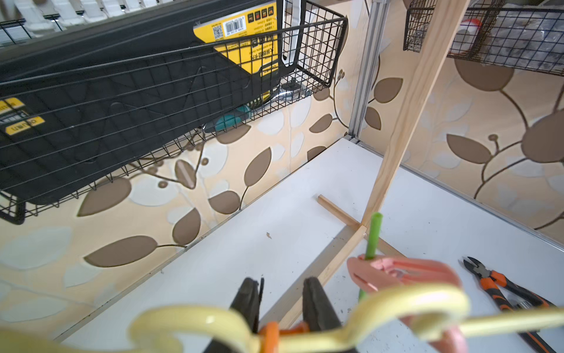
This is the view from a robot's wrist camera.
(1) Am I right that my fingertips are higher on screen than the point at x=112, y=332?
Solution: yes
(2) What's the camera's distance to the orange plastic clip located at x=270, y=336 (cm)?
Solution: 6 cm
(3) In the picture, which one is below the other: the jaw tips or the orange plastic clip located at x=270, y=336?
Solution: the orange plastic clip located at x=270, y=336
